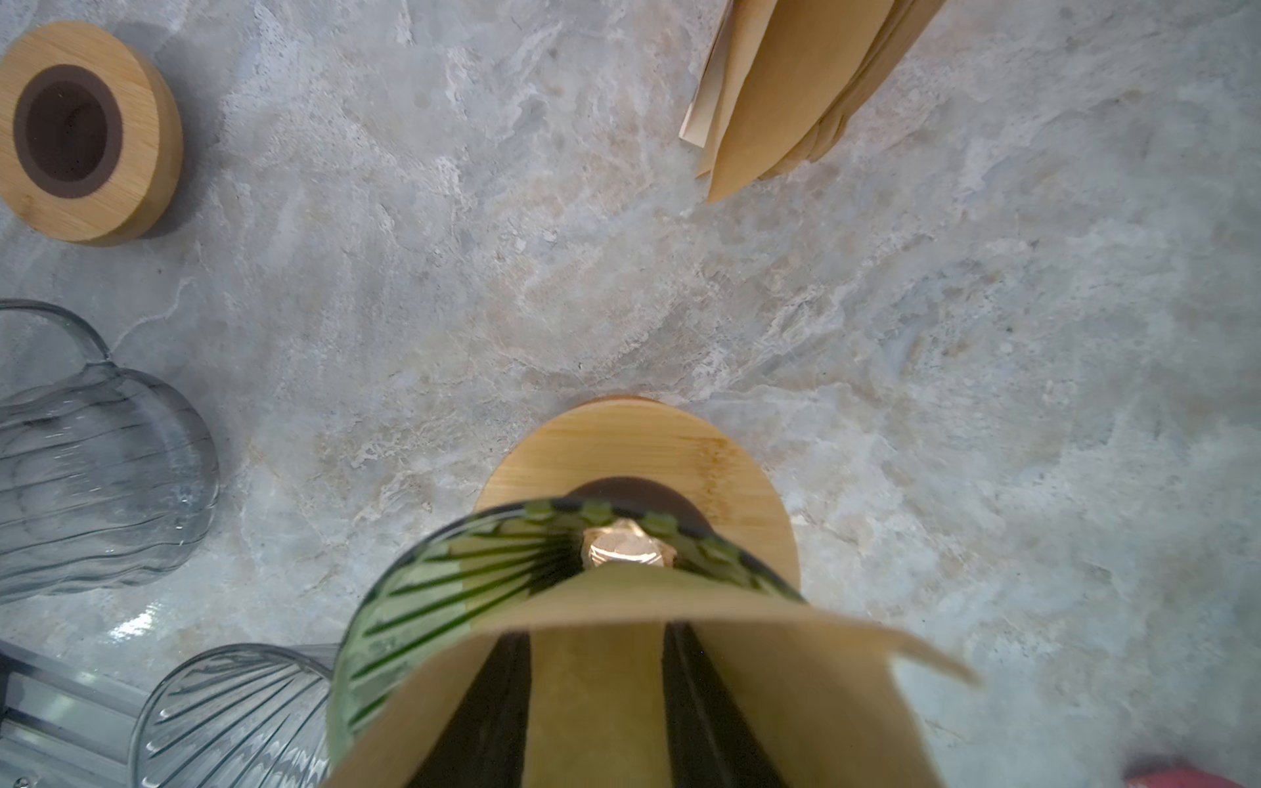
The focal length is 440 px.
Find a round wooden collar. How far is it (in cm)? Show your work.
Location: (619, 436)
Edges: (519, 443), (784, 508)
Apparent span = √((784 - 519)² + (508 - 443)²) = 273 px
True span ≈ 7.8 cm
Distance from the camera = focal length · true span / apparent span = 440 · 7.8 / 273 = 12.6 cm
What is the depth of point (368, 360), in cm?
24.0
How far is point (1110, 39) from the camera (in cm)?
19.8
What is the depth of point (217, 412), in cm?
25.0
